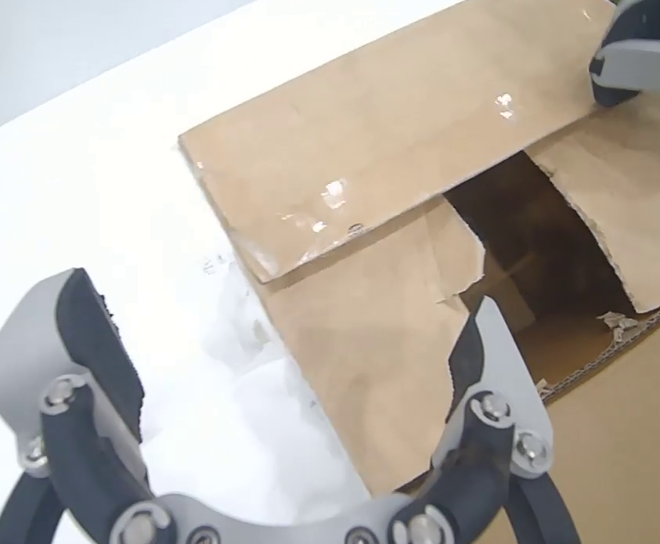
greater camera distance (pixel 22,210, pixel 340,246): Pixel 22,210.
camera range to pixel 572,388: 204mm.
pixel 12,95 distance to camera: 1081mm.
estimated depth of pixel 567,64: 247mm.
range to pixel 202,156: 220mm.
distance pixel 572,388 to pixel 340,246: 143mm.
pixel 416,304 camera depth: 206mm.
